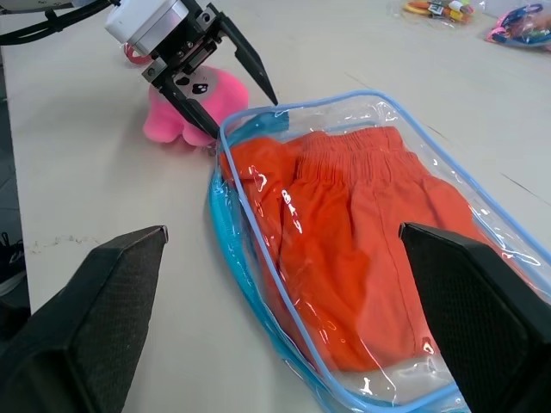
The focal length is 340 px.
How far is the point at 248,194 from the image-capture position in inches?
9.56

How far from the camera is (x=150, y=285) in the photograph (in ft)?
0.29

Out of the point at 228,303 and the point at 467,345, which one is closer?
the point at 467,345

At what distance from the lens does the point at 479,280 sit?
6.5 cm

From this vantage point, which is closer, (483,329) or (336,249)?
(483,329)

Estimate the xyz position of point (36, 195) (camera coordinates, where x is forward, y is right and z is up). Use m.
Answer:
(0.275, -0.190, 0.010)

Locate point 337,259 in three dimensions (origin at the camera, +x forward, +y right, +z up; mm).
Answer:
(208, 42, -32)

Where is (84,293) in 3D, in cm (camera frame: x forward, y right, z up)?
(6.2, -3.4, -1.6)

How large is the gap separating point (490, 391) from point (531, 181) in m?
0.31

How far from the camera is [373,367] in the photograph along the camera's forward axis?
17.4 centimetres

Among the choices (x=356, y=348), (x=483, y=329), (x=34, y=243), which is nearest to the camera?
(x=483, y=329)

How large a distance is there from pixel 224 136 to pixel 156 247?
0.19 metres

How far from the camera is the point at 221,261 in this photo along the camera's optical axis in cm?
23.4

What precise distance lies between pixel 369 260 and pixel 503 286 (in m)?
0.15

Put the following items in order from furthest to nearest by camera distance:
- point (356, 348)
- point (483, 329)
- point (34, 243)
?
1. point (34, 243)
2. point (356, 348)
3. point (483, 329)

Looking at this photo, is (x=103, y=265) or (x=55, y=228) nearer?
(x=103, y=265)

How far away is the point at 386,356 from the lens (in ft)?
0.58

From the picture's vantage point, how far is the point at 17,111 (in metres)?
0.36

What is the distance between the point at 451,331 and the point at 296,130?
273 mm

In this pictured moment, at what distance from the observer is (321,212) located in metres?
0.24

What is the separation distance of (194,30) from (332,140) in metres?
0.14

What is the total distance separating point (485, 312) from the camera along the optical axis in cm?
6.4

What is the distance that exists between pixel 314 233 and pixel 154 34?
16.5cm
